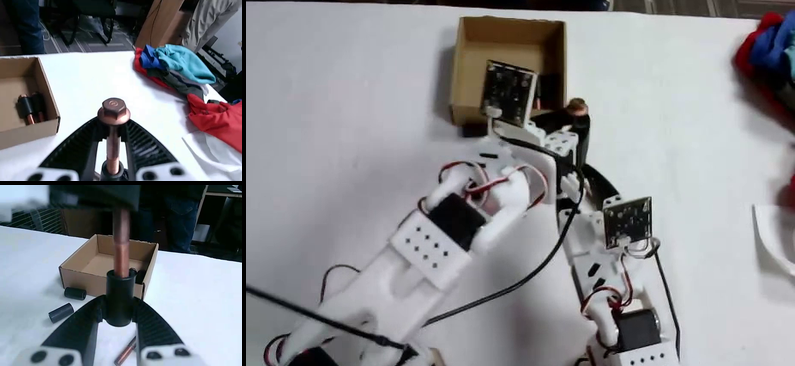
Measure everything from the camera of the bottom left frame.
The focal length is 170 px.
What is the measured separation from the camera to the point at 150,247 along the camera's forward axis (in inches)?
15.28

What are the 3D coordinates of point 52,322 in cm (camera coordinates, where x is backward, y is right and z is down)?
(-25.1, -10.5, 6.9)

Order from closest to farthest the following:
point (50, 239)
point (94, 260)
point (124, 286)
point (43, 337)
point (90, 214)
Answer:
point (124, 286), point (43, 337), point (94, 260), point (50, 239), point (90, 214)

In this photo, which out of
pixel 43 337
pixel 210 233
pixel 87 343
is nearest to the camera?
pixel 87 343

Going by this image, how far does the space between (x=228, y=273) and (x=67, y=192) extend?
0.396m

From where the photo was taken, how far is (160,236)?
1192mm

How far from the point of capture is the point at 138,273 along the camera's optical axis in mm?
340

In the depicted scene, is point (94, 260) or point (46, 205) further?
point (94, 260)

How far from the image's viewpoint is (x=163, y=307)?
0.296 metres

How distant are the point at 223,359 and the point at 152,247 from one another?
24.7 centimetres

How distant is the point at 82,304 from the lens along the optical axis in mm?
294

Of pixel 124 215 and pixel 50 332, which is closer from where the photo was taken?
pixel 124 215

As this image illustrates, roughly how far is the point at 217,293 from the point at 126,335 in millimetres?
200

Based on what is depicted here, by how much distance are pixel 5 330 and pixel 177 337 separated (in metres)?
0.256

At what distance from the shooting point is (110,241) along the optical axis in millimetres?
410

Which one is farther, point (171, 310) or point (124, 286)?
point (171, 310)

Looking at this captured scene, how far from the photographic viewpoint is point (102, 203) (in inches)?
3.86

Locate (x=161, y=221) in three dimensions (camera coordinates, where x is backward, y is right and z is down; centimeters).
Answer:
(-113.0, 24.3, -36.0)

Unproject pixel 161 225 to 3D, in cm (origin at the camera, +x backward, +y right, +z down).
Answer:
(-114.1, 24.8, -33.8)

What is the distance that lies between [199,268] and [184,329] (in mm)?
191

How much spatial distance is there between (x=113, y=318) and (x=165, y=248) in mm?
1176

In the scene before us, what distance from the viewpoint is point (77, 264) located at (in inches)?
13.66

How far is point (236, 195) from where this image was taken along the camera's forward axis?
1225 mm
